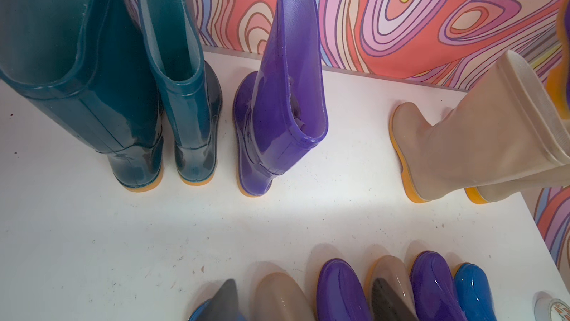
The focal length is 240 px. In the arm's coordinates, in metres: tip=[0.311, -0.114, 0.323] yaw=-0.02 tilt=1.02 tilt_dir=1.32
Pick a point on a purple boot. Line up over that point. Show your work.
Purple boot: at (438, 310)
Spot straight below the gripper: (232, 299)
Offset right in the picture ≈ 0.317 m
Offset up in the picture ≈ -0.018 m
Picture right, in the arm's axes = (cos(yaw), sin(yaw)) = (cos(-0.02), sin(-0.02)) = (1.000, -0.020)
Picture up, in the arm's axes = (-sin(yaw), cos(yaw)) = (0.020, 1.000)
Move = offset right * picture right + offset up * picture up = 0.317 * (1.000, -0.020) + (-0.018) * (0.020, 1.000) = (0.317, -0.024) m
Goal = tip + move = (0.311, -0.114) + (0.317, -0.024) = (0.628, -0.138) m
Distance to move = sqrt(0.317^2 + (-0.024)^2) = 0.318 m
Already lined up (within 0.02 m)? 0.318 >= 0.02, so no
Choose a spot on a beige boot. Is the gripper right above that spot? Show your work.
Beige boot: at (502, 138)
Spot straight below the gripper: (232, 299)
Offset right in the picture ≈ 0.331 m
Offset up in the picture ≈ 0.186 m
Picture right, in the arm's axes = (cos(yaw), sin(yaw)) = (cos(-0.02), sin(-0.02)) = (1.000, -0.020)
Picture up, in the arm's axes = (-sin(yaw), cos(yaw)) = (0.020, 1.000)
Move = offset right * picture right + offset up * picture up = 0.331 * (1.000, -0.020) + 0.186 * (0.020, 1.000) = (0.335, 0.179) m
Goal = tip + move = (0.311, -0.114) + (0.335, 0.179) = (0.646, 0.065) m
Distance to move = sqrt(0.335^2 + 0.179^2) = 0.380 m
Lined up (within 0.02 m)? 0.380 >= 0.02, so no
